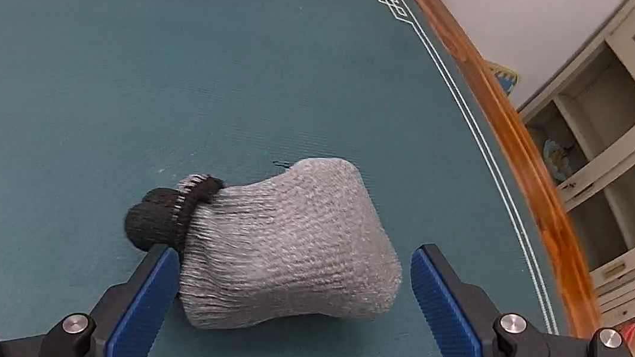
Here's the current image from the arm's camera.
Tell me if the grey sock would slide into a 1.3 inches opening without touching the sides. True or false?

false

